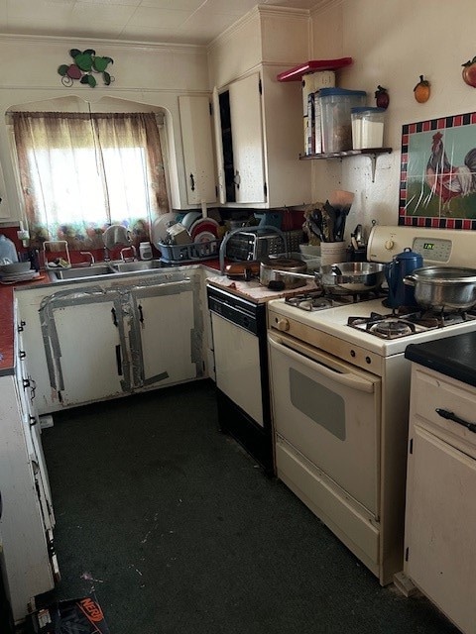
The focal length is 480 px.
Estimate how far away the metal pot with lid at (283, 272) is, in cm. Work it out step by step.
Endpoints: (259, 275), (313, 275)
Actual span ≈ 26.7 cm
Apparent span = 313 − 259 = 54 px
Distance = focal length × actual span / apparent span = 480 × 26.7 / 54 = 237.3 cm
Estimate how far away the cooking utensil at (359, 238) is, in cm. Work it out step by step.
Endpoints: (357, 224), (360, 248)
Actual span ≈ 12.9 cm
Apparent span = √((360 − 357)² + (248 − 224)²) = 24 px
Distance = focal length × actual span / apparent span = 480 × 12.9 / 24 = 258.0 cm
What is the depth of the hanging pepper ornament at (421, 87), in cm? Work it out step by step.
Endpoints: (422, 75), (421, 104)
Actual span ≈ 12.8 cm
Apparent span = √((422 − 421)² + (104 − 75)²) = 29 px
Distance = focal length × actual span / apparent span = 480 × 12.8 / 29 = 211.9 cm
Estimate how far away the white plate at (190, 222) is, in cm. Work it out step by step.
Endpoints: (198, 211), (184, 227)
Actual span ≈ 15.9 cm
Apparent span = √((198 − 184)² + (227 − 211)²) = 21 px
Distance = focal length × actual span / apparent span = 480 × 15.9 / 21 = 363.4 cm
